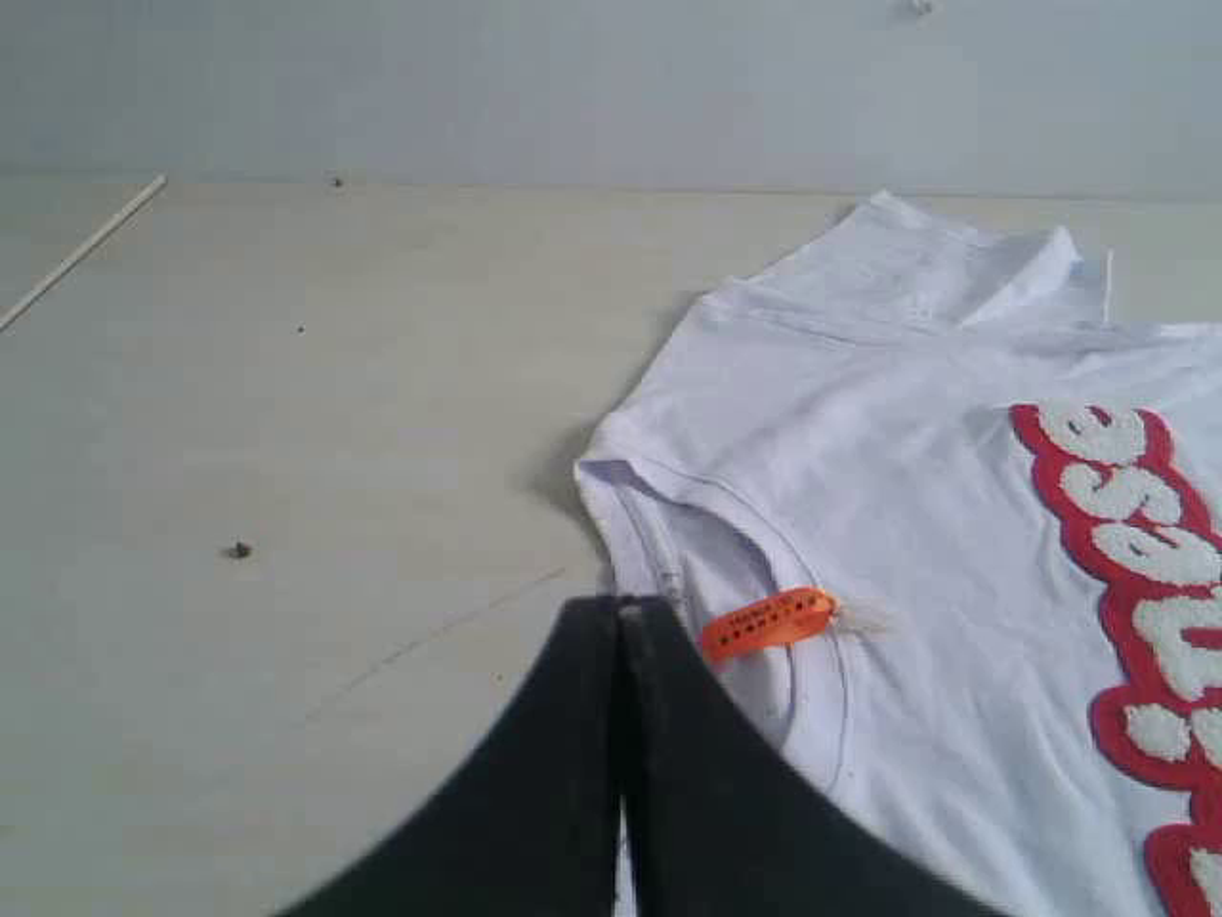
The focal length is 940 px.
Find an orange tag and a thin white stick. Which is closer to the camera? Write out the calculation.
Orange tag: pixel (768, 623), depth ≈ 32.1 cm
Thin white stick: pixel (86, 247), depth ≈ 58.9 cm
Comparison: 32.1 < 58.9
Closer: orange tag
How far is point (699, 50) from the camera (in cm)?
60.3
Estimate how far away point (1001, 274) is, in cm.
55.8
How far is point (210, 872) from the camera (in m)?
0.268
